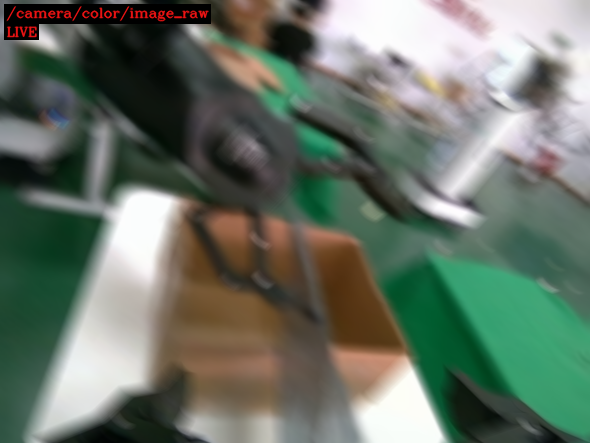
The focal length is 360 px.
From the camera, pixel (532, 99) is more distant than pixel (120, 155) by 0.7 meters.
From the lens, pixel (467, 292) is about 1.1 meters away.
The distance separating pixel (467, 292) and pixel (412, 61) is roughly 5.6 meters.
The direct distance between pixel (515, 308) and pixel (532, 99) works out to 2.3 meters.
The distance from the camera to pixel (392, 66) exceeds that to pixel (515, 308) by 4.3 meters.
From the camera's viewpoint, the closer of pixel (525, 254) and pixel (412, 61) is pixel (525, 254).
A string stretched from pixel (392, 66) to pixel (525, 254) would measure 3.3 meters.
